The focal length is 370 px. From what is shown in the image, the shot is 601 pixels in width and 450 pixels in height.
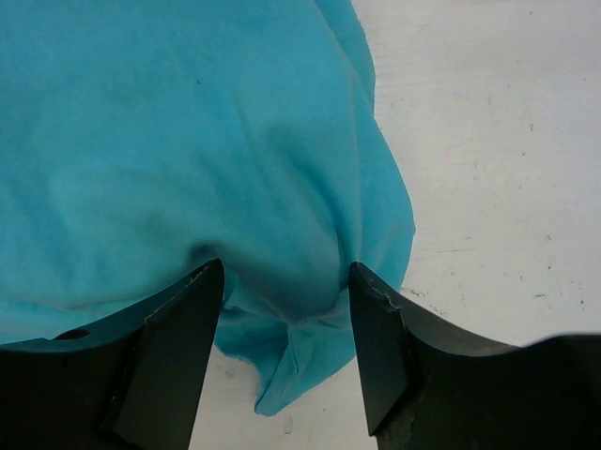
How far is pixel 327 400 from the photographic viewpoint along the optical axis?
23.2cm

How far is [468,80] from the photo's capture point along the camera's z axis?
192 millimetres

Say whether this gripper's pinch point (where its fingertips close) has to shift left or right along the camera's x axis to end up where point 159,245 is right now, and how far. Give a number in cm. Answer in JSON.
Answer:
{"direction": "left", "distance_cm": 4.9}

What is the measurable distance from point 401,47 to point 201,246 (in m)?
0.14

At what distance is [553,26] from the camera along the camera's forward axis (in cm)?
18.9

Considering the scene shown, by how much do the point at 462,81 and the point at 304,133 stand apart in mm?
104

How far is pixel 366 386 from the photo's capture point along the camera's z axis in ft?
0.38

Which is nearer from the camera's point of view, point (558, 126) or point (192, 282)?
point (192, 282)

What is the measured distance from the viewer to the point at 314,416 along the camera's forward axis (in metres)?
0.23

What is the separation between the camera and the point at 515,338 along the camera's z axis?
0.23m

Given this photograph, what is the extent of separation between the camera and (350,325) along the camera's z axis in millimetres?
189

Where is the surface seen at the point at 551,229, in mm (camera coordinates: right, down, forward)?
(148, -1, 215)

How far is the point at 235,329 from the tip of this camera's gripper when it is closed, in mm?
73

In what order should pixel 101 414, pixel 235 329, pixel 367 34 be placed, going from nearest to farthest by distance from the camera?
pixel 101 414 < pixel 367 34 < pixel 235 329

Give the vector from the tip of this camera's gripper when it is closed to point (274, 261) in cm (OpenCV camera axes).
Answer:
(-0.5, -0.4, 0.3)

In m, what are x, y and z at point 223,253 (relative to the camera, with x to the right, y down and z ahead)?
(-0.032, 0.009, 0.151)

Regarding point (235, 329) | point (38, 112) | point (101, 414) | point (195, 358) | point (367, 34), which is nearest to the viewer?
point (101, 414)

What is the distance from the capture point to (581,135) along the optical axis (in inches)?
8.00

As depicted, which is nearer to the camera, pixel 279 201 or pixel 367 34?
pixel 279 201

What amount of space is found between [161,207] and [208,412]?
15.0cm

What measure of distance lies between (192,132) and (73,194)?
1.99 inches

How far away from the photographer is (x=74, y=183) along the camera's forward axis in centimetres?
13.9

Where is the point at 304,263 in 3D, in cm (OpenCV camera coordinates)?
(0.2, 1.4, 15.4)

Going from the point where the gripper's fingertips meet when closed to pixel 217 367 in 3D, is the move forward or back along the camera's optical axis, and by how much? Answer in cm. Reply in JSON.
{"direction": "forward", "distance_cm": 7.2}

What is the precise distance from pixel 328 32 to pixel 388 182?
0.221ft

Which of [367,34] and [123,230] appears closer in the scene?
[123,230]

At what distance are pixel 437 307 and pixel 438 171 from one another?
82 mm
